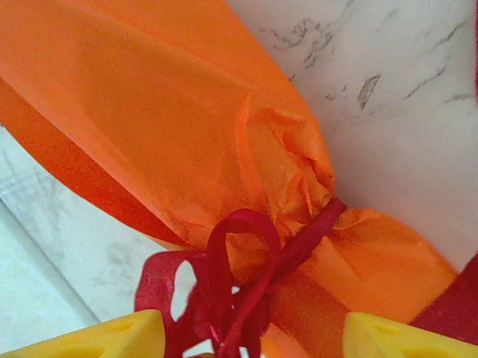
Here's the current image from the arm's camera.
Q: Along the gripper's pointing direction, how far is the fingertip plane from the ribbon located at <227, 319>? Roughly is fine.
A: About 3cm along the axis.
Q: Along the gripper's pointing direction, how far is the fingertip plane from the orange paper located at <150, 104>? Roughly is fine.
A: About 5cm along the axis.
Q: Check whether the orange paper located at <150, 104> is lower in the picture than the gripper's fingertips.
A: No.
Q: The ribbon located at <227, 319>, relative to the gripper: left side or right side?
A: Left, that's it.
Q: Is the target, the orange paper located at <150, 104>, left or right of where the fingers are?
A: That's left.
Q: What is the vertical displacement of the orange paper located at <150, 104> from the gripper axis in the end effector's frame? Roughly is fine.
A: Target offset 6cm up.
